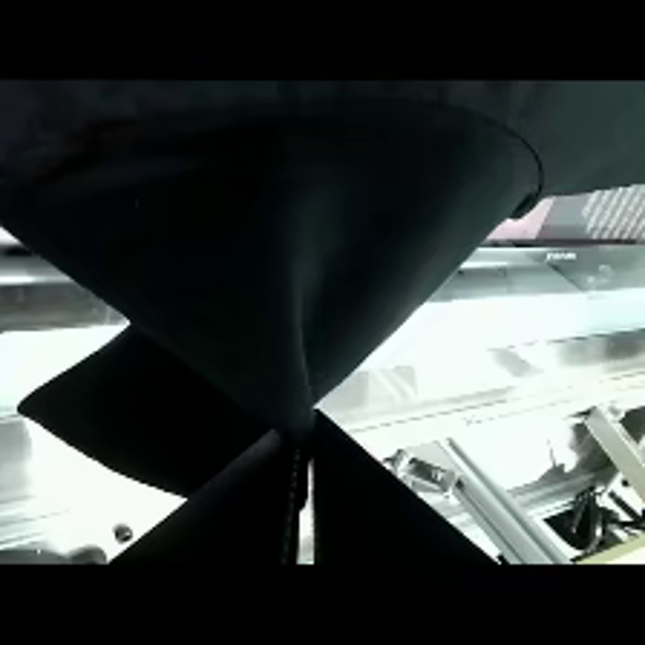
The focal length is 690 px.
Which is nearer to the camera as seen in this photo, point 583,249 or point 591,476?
point 583,249

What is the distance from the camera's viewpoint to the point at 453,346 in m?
0.40

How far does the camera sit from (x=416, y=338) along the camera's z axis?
0.38m

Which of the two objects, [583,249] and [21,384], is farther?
[583,249]

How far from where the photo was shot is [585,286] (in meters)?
0.44

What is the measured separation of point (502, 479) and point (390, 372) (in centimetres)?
20.4

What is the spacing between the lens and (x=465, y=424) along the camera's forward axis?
451 millimetres

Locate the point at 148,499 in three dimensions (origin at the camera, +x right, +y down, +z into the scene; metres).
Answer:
(-0.077, 0.084, 0.350)

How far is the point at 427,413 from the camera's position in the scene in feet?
1.41

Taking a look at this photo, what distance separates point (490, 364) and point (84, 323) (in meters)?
0.26

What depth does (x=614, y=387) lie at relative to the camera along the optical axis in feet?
1.71

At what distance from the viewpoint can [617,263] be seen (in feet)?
1.46

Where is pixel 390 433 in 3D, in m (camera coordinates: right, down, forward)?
(0.054, 0.060, 0.419)

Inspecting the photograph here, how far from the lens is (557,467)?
1.889 feet

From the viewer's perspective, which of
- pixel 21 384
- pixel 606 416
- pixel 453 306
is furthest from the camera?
pixel 606 416

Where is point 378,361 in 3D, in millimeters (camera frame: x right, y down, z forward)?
(42, 15, 375)

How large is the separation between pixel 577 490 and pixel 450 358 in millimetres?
285

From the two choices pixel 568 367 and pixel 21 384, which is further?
pixel 568 367

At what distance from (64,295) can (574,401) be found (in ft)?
1.27

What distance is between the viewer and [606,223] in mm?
423

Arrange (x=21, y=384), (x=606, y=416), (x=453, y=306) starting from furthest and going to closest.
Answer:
1. (x=606, y=416)
2. (x=453, y=306)
3. (x=21, y=384)

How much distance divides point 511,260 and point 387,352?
3.70 inches

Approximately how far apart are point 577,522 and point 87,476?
462 millimetres
